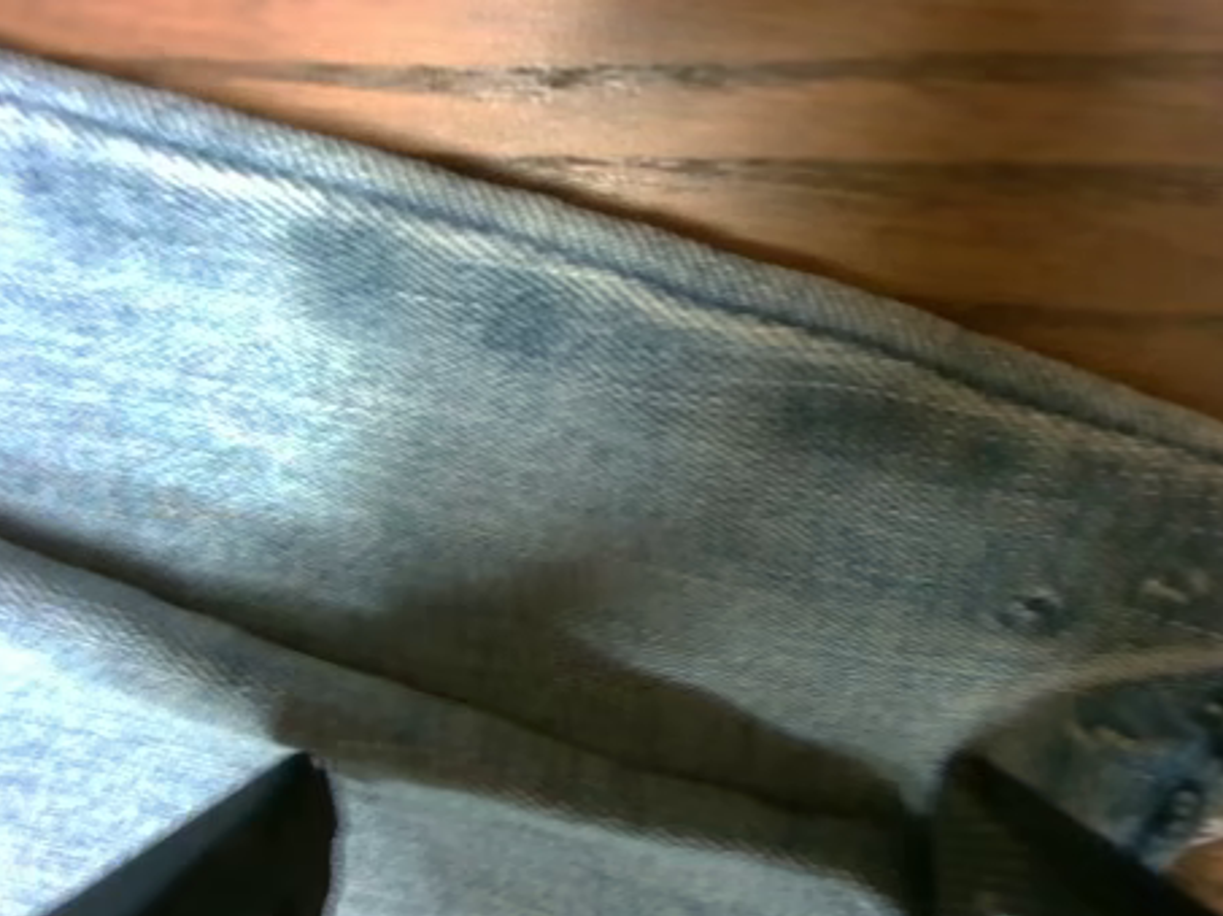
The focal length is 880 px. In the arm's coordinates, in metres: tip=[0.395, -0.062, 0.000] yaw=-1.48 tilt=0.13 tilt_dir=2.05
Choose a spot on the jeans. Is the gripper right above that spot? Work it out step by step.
Jeans: at (306, 447)
Spot straight below the gripper: (631, 799)
Offset right in the image ≈ -0.034 m
Offset up in the image ≈ 0.036 m
Image right, in the arm's axes = (cos(yaw), sin(yaw)) = (cos(-1.48), sin(-1.48)) = (0.091, -0.996)
Image up, in the arm's axes = (-sin(yaw), cos(yaw)) = (0.996, 0.091)
Move = offset right × image right + offset up × image up = -0.034 × (0.091, -0.996) + 0.036 × (0.996, 0.091) = (0.033, 0.037) m
New position = tip + move = (0.395, -0.062) + (0.033, 0.037) = (0.428, -0.025) m
Distance to move = √(0.033² + 0.037²) = 0.050 m
Lined up (within 0.02 m)? 0.050 ≥ 0.02, so no
